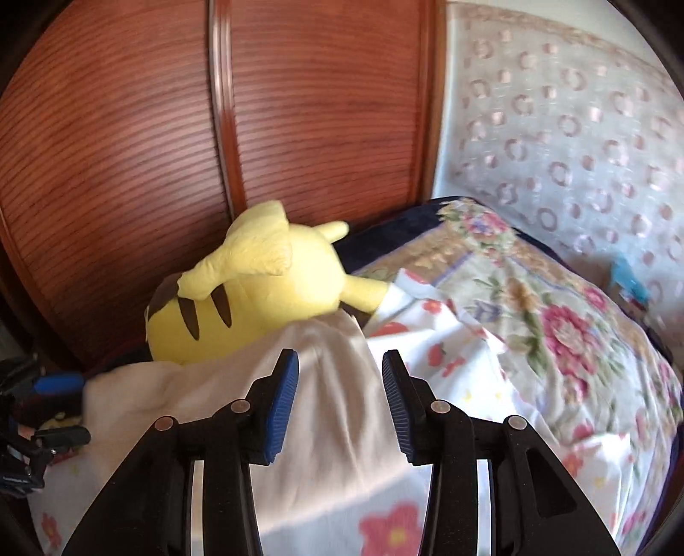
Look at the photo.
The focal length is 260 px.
1. depth of the point at (454, 143)
In centimeters, please. Digits only.
144.2
2. What depth would a depth sensor at the camera report for the point at (504, 250)? In centimeters, please. Digits only.
83.6
3. Please tell me whether the point at (544, 197) or the point at (399, 123) is farther from the camera.
point at (544, 197)
